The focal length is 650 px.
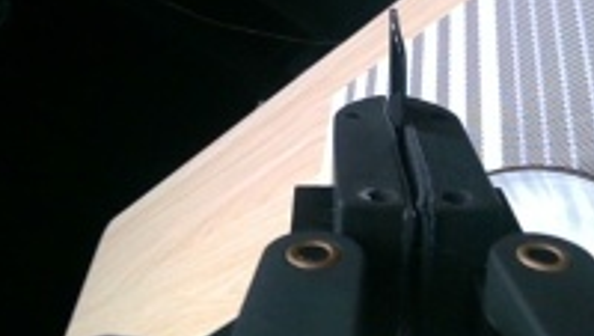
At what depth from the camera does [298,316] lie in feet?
0.210

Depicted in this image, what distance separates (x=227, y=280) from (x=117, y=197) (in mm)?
1127

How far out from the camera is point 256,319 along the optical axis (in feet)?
0.210

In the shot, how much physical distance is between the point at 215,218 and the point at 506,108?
1.025 ft

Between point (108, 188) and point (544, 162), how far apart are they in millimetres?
1385

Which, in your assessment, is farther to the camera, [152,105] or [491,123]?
[152,105]

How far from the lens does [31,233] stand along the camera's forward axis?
141.4 cm

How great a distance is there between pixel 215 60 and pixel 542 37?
1.490 metres

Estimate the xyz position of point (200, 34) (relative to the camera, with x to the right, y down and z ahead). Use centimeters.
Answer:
(-25.5, -35.6, 170.0)

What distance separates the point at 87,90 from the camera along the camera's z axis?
62.55 inches

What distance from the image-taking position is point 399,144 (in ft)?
0.331

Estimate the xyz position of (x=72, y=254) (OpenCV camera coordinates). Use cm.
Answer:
(-48.7, 18.4, 145.5)

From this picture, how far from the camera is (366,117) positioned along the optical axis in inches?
4.50

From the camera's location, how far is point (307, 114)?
50.2 centimetres

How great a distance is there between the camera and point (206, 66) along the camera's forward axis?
5.772 feet

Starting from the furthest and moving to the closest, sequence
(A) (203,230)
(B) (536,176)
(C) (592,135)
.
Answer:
(A) (203,230) > (C) (592,135) > (B) (536,176)

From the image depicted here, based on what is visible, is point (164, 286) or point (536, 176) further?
point (164, 286)

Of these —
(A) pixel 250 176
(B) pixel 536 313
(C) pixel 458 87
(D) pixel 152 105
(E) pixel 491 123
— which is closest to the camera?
(B) pixel 536 313

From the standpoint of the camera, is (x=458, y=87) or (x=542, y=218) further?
(x=458, y=87)

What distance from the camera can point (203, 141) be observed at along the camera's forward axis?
174.8cm

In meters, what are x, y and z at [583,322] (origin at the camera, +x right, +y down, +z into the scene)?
(0.027, 0.014, 0.061)

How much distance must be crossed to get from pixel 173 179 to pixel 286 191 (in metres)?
0.269

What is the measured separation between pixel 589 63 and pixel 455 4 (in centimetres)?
12.9
